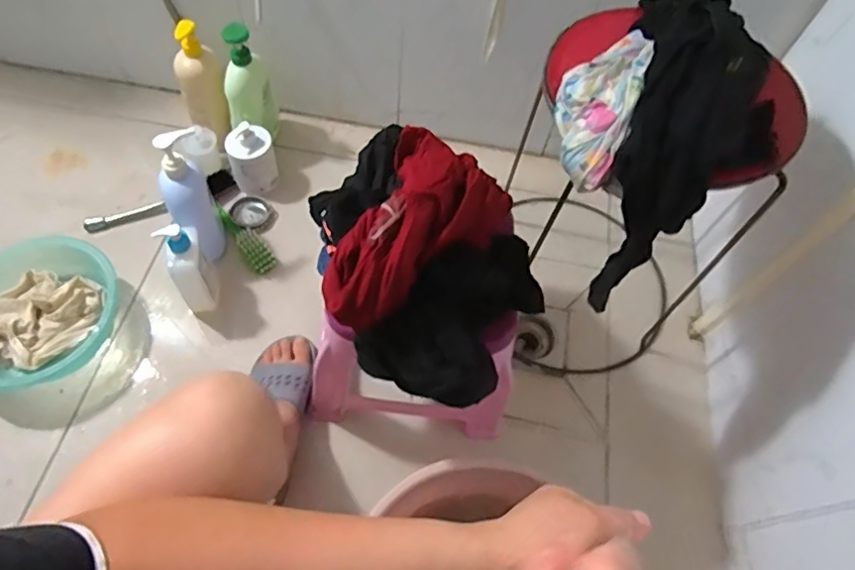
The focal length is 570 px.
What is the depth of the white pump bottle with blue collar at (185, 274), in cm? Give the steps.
Edges: (170, 224), (211, 311)
True size ≈ 15.5 cm
Apparent size = √((211 - 170)² + (311 - 224)²) = 96 px
Depth = focal length · true size / apparent size = 570 · 15.5 / 96 = 92.0 cm
